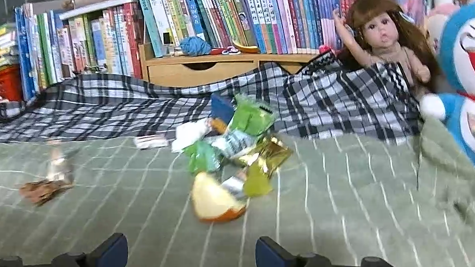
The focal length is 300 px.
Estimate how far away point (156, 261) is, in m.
0.230
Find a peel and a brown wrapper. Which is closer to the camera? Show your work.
Peel: pixel (215, 200), depth: about 27.4 cm
Brown wrapper: pixel (44, 189), depth: about 32.3 cm
Depths: 27.4 < 32.3
Closer to the camera: peel
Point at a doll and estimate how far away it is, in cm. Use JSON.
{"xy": [385, 37], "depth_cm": 40.1}
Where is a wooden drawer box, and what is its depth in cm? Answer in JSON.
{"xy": [197, 67], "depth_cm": 62.5}
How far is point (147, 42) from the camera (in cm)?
65.9
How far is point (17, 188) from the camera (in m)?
0.345
